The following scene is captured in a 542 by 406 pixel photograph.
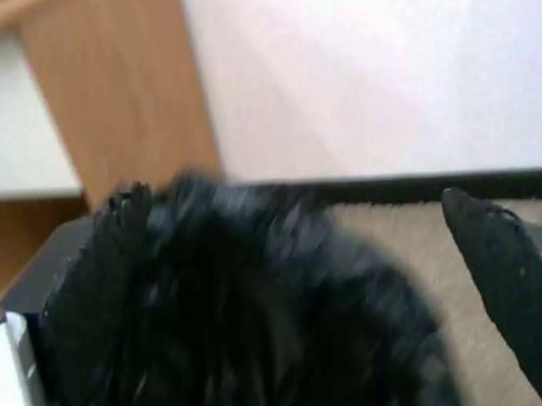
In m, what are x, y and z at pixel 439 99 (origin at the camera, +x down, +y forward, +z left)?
(-0.135, 0.619, -0.295)

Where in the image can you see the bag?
(246,315)

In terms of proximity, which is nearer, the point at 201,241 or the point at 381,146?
the point at 201,241

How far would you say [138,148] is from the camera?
534 millimetres

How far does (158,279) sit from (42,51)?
262 millimetres

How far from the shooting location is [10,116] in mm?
394

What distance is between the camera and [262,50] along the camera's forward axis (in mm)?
647

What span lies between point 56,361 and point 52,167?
0.413 meters

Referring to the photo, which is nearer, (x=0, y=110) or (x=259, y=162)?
(x=0, y=110)

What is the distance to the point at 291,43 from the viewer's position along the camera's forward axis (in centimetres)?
63.1

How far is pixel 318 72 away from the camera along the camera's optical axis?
64.4 cm

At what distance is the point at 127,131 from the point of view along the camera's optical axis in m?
0.511

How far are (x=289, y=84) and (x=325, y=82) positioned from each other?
0.067 m

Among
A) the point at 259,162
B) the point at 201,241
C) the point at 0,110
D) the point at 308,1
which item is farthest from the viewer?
the point at 259,162

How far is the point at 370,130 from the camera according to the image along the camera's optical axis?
67.5 centimetres

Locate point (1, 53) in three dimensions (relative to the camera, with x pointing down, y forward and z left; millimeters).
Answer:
(-114, 354, 272)

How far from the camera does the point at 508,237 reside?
0.092 meters

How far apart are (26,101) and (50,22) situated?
0.072 m
